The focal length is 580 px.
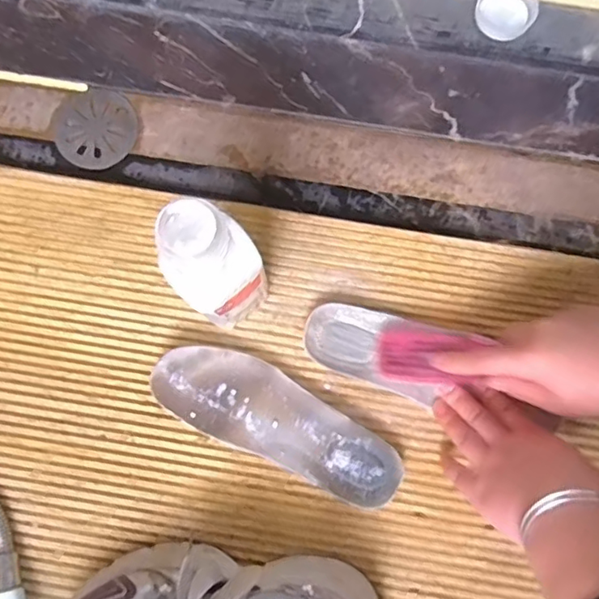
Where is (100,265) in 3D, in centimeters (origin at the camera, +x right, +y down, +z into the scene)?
(-17.8, -3.0, 51.2)

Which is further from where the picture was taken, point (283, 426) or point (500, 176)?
point (500, 176)

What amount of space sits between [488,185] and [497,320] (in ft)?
0.43

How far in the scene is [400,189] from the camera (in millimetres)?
543

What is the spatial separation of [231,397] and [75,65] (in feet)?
1.07

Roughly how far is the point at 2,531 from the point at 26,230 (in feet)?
0.84

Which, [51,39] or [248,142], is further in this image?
[248,142]

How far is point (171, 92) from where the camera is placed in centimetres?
53.4

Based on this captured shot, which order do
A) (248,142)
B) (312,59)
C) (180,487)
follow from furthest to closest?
(248,142), (180,487), (312,59)

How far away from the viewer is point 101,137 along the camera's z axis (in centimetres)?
54.3

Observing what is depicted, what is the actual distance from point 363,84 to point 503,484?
0.33m

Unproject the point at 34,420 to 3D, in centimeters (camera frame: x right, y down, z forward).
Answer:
(-22.8, 10.4, 49.4)

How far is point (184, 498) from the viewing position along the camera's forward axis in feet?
1.60

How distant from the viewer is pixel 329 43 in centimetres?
41.9

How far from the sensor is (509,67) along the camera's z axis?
16.32 inches

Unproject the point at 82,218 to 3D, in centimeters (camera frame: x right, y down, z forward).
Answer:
(-19.5, -7.3, 51.6)

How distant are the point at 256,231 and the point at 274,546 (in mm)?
272

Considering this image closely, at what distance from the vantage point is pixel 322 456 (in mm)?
487

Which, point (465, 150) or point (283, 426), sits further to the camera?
point (465, 150)

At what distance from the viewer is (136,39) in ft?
1.50

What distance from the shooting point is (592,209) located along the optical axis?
0.54m

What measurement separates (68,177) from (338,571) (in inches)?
16.16

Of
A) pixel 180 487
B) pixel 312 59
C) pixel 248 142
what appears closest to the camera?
pixel 312 59
